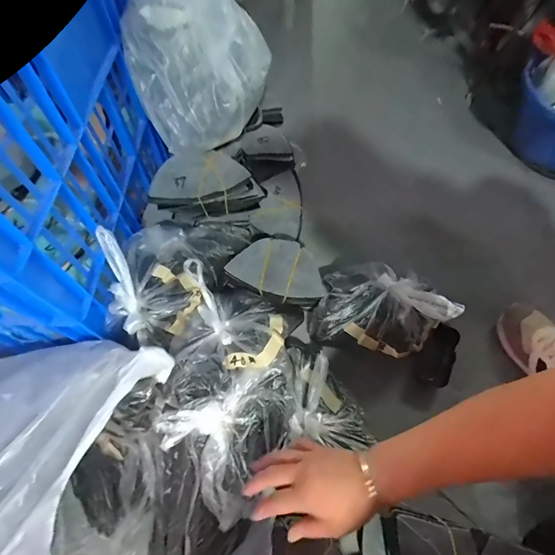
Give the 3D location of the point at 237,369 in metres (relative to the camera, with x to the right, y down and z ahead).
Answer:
(-0.053, 0.124, 0.445)

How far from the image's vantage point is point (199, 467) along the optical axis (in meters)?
0.429

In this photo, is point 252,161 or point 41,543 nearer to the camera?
point 41,543

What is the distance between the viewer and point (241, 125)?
22.68 inches

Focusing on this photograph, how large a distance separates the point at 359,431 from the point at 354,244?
1.170 feet

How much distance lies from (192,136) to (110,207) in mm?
164

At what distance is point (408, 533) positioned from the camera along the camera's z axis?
364 millimetres

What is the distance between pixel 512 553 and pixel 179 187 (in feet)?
2.184

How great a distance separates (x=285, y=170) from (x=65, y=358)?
19.00 inches

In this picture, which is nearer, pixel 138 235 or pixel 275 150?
pixel 138 235

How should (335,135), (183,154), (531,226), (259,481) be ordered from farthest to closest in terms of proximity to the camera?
(335,135)
(531,226)
(183,154)
(259,481)

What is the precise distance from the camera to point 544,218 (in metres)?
0.657

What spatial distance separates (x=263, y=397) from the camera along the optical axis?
0.448 metres

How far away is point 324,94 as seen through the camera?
1.036 metres

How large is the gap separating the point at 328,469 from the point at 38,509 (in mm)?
236

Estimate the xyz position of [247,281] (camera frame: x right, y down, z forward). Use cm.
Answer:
(-4.6, 0.6, 52.9)

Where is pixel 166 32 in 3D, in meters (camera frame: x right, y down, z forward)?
(-0.158, -0.353, 0.497)

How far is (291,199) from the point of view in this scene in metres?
0.654

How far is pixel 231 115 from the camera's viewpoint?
0.536 m

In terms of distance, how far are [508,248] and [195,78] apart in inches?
26.06

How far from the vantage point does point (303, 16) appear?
41.69 inches

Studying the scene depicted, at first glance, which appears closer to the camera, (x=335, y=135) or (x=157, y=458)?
(x=157, y=458)

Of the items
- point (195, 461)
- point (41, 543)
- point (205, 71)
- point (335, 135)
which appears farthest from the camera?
point (335, 135)
